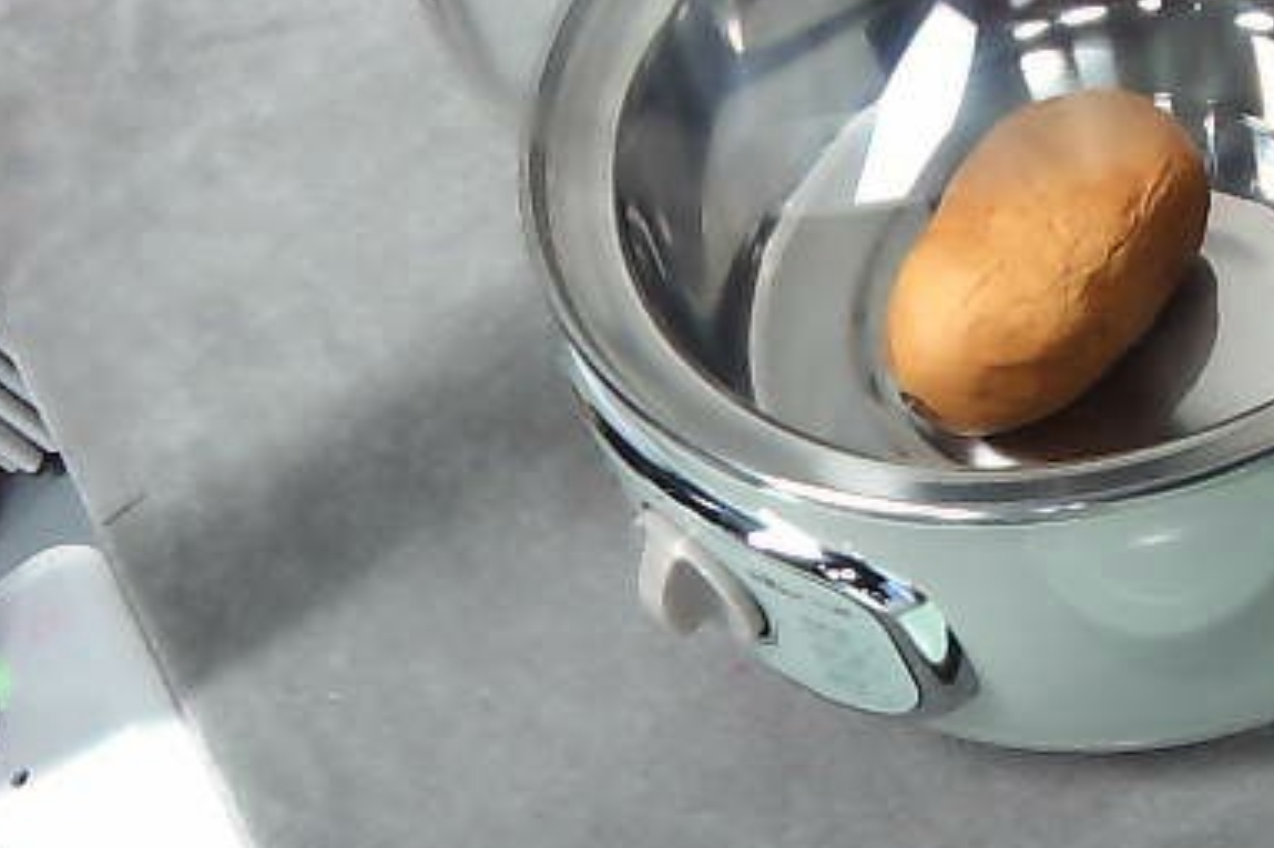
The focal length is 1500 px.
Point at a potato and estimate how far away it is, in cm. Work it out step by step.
Pixel: (1059, 241)
Edge pixels: (939, 420), (1149, 105)
Apparent span = √((1149 − 939)² + (420 − 105)²) = 379 px
True span ≈ 8.7 cm
Depth = focal length × true span ÷ apparent span = 1500 × 8.7 ÷ 379 = 34.4 cm
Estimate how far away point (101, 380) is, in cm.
55.0
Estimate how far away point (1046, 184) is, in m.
0.342
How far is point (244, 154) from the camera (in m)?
0.587
